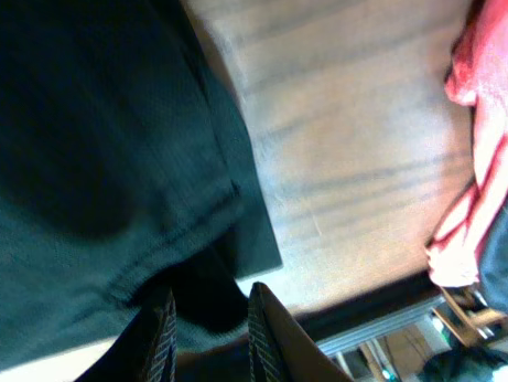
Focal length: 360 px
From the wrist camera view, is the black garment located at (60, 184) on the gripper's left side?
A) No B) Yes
B
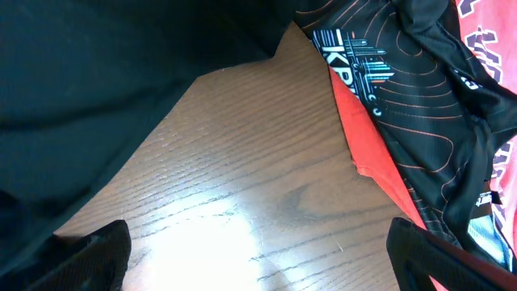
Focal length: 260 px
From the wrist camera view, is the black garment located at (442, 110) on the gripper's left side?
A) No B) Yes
A
